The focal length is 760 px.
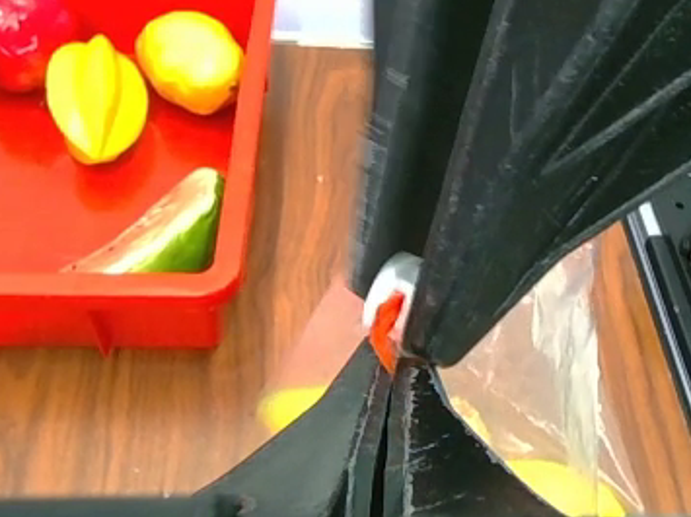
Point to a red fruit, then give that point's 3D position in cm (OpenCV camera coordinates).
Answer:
(16,30), at (-20.8, -14.6, 50.5)

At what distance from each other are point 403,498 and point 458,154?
0.166 ft

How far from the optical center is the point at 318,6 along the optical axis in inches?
25.96

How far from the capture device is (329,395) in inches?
4.50

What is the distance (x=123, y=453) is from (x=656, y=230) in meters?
0.353

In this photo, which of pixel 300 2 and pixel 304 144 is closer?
pixel 304 144

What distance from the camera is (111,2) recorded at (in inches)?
21.65

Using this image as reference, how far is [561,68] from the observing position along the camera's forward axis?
9.1cm

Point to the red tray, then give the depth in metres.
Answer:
(37, 306), 0.374 metres

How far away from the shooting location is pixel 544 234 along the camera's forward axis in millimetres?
123

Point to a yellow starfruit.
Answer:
(94, 96)

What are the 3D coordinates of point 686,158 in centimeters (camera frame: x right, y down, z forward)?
(5.7, -1.7, 12.1)

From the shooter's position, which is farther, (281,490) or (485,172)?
(485,172)

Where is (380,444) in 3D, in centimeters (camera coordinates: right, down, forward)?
(0.5, 2.3, 9.6)

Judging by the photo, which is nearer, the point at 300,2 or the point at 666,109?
the point at 666,109

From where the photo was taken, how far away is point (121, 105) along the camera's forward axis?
1.640ft

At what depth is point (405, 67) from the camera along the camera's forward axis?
0.108 m

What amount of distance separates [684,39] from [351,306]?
14.17 inches

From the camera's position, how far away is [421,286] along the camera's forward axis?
120 millimetres

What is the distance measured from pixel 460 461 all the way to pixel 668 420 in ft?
1.245

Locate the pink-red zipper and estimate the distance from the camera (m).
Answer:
(380, 331), 0.130 m
